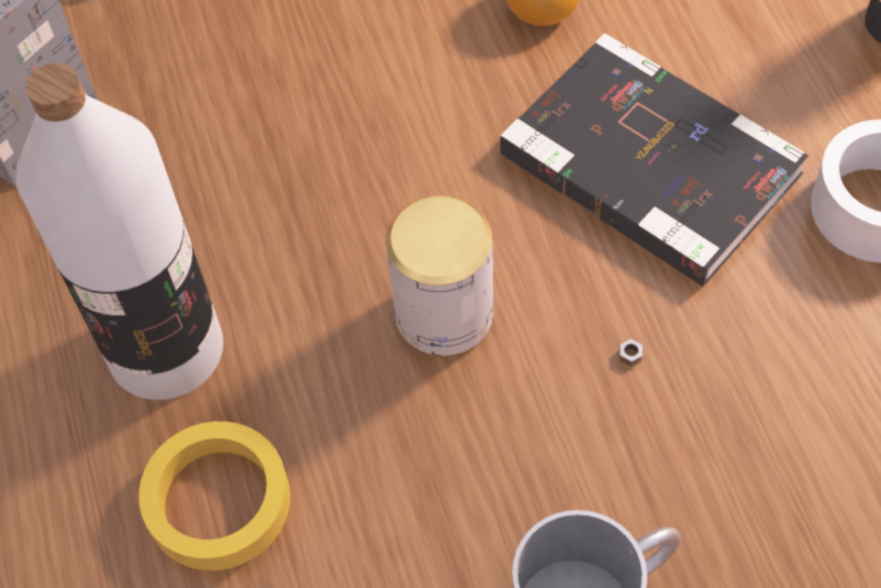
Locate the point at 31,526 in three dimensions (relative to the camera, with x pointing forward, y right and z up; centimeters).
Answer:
(100.1, -28.8, -16.4)

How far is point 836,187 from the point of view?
1.064 meters

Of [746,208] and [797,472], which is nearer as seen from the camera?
[797,472]

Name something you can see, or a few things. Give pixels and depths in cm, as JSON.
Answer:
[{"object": "bottle", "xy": [117, 238], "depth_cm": 87.0}, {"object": "mug", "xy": [588, 553], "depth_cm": 95.2}]

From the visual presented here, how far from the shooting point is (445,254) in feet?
3.194

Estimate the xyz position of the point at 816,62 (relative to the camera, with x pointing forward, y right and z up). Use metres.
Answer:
(1.188, 0.315, 0.194)

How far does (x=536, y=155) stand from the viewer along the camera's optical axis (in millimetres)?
1120

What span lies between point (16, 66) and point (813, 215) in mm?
623

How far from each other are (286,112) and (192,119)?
7.9 cm

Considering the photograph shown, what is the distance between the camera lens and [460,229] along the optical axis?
984 millimetres

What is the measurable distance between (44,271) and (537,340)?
38.9 centimetres

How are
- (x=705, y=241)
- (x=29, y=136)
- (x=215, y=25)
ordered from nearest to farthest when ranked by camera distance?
(x=29, y=136), (x=705, y=241), (x=215, y=25)

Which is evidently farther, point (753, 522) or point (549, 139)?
point (549, 139)

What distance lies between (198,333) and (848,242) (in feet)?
1.613

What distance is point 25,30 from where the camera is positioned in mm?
1064

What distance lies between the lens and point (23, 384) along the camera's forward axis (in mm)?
1060

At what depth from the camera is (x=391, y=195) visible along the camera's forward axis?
1135 mm

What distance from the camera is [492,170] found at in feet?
3.752
